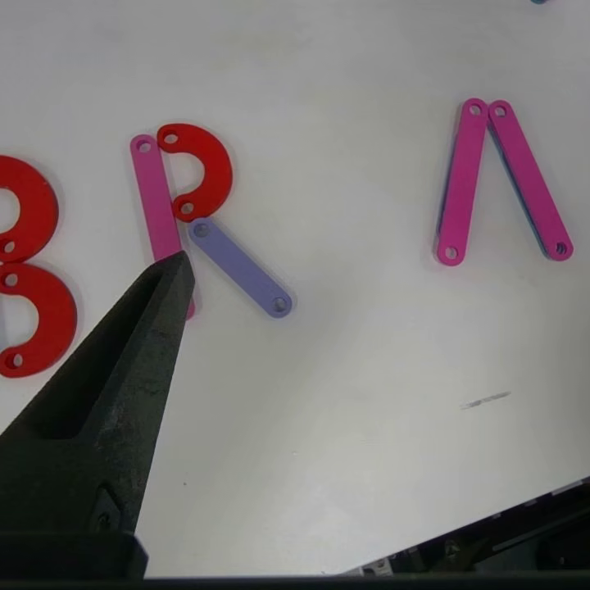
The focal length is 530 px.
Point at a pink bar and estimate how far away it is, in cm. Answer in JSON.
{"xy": [540, 206], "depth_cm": 39.3}
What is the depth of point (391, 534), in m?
0.345
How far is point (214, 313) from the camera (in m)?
0.350
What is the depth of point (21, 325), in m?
0.328
